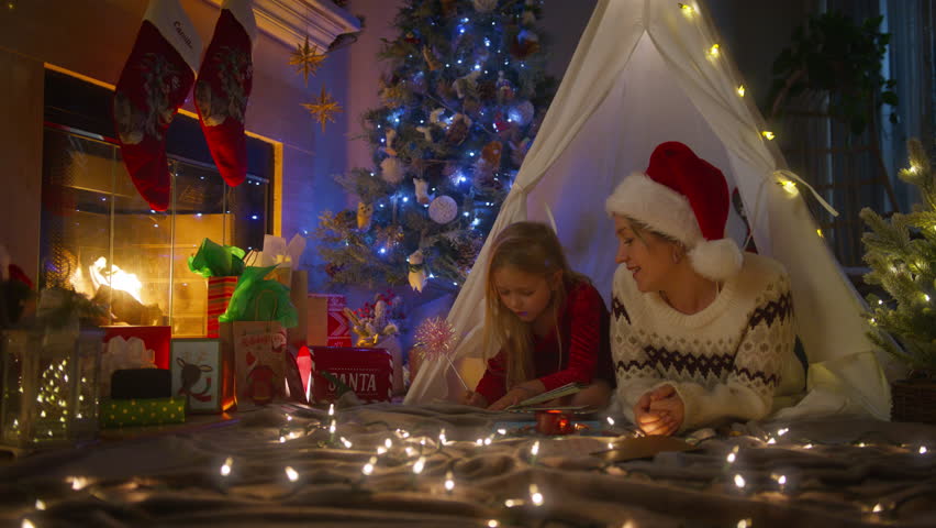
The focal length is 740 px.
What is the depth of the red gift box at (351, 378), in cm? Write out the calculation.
Edge pixels: (311, 375), (392, 375)
Actual size ≈ 29.4 cm
Size in the image = 392 - 311 = 81 px
Depth = focal length * actual size / size in the image = 740 * 29.4 / 81 = 268.6 cm
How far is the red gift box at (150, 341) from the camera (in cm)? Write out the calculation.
Edge pixels: (103, 340), (171, 340)
Actual size ≈ 22.4 cm
Size in the image = 171 - 103 = 68 px
Depth = focal length * actual size / size in the image = 740 * 22.4 / 68 = 243.8 cm
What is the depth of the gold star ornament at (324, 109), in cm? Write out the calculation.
Edge pixels: (302, 103), (324, 129)
Actual size ≈ 18.0 cm
Size in the image = sqrt((324 - 302)^2 + (129 - 103)^2) = 34 px
Depth = focal length * actual size / size in the image = 740 * 18.0 / 34 = 391.8 cm
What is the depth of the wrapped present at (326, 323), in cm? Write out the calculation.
Edge pixels: (329, 294), (329, 346)
Actual size ≈ 23.8 cm
Size in the image = 346 - 294 = 52 px
Depth = focal length * actual size / size in the image = 740 * 23.8 / 52 = 338.7 cm
